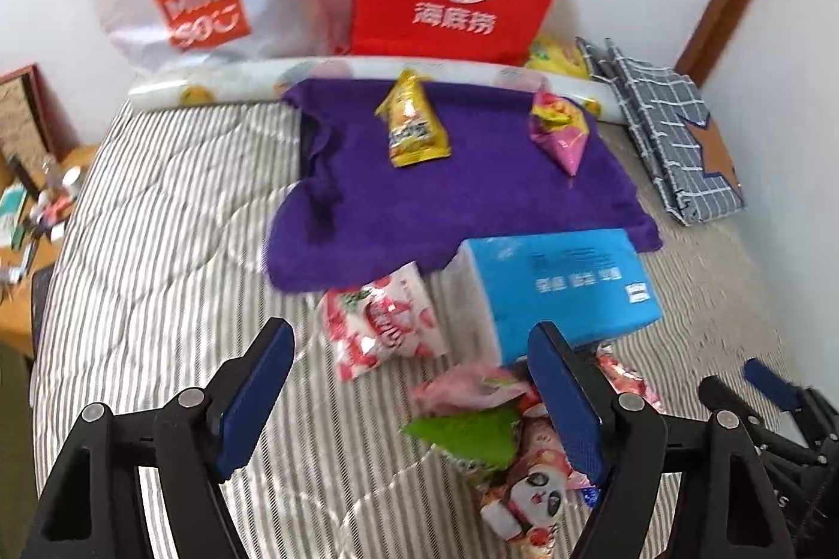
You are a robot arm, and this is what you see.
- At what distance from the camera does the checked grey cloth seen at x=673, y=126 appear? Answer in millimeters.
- approximately 463 mm
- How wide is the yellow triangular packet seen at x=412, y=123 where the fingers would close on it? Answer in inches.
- approximately 1.9 in
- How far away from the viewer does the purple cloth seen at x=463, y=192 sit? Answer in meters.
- approximately 0.338 m
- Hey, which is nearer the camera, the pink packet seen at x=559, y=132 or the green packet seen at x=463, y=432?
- the green packet
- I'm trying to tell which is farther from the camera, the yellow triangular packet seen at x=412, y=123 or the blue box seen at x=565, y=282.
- the yellow triangular packet
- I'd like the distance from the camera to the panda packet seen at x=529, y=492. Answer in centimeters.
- approximately 15.8 cm
